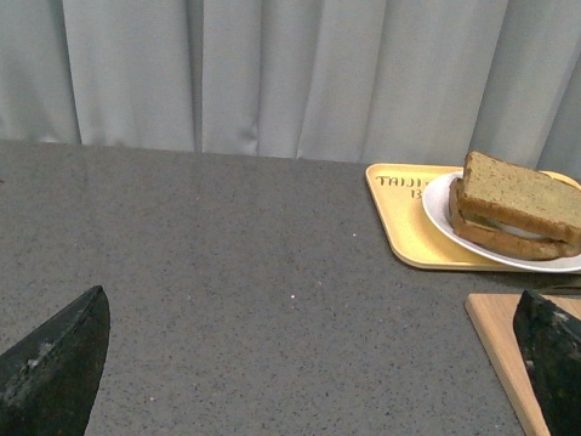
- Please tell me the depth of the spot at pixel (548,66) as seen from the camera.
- It's about 65.9 centimetres away.
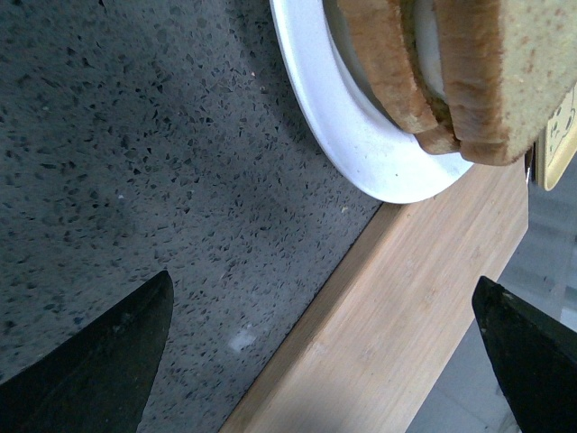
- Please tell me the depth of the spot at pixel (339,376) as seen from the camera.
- It's about 21.5 centimetres away.
